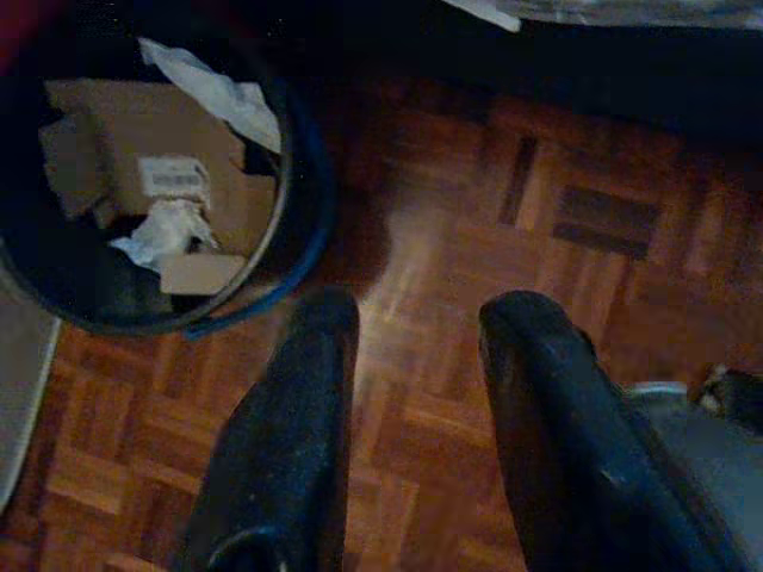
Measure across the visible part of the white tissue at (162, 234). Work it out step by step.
Real size ≈ 8.9 cm
Edges: (123, 251), (202, 217)
Size in the image = √((202 − 123)² + (251 − 217)²) = 86 px
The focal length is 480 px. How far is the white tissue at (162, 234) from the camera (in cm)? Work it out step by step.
Distance = focal length × real size / size in the image = 480 × 8.9 / 86 = 49.7 cm
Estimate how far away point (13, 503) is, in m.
0.71
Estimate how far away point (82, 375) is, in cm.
68.9
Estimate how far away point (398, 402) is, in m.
0.64
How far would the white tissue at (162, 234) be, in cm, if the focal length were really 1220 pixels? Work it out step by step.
Distance = focal length × real size / size in the image = 1220 × 8.9 / 86 = 126.3 cm
